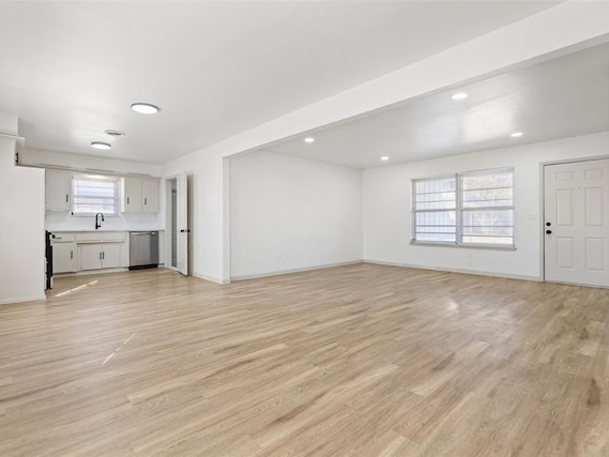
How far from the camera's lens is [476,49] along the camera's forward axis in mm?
2598

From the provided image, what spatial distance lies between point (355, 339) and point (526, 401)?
131 cm

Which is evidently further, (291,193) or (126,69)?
(291,193)

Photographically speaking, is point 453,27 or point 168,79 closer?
point 453,27

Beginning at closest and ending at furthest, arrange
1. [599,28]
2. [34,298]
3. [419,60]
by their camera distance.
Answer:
1. [599,28]
2. [419,60]
3. [34,298]

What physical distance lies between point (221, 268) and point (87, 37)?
12.8 feet

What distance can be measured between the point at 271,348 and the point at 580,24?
319cm

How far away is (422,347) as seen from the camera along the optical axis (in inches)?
111

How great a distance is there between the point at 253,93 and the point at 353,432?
3.31 m

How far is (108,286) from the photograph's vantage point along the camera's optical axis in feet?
17.8

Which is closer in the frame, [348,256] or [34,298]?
[34,298]

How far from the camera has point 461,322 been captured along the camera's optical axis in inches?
139

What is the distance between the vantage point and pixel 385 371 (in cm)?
235

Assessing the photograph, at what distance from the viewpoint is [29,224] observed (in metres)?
4.26

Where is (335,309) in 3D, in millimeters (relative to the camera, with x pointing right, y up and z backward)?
(378, -1006, -3993)

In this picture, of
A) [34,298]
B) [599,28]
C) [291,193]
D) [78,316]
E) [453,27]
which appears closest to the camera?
[599,28]

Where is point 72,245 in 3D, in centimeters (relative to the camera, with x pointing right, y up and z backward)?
(-470, -35, -633)

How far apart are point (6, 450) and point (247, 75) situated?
317 cm

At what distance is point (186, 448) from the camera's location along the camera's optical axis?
1.51 meters

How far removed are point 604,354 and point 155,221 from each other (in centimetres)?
812

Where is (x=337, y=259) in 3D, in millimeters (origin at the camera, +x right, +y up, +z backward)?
(811, -771, -8015)

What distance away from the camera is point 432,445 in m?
1.58

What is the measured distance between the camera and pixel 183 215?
6465 millimetres
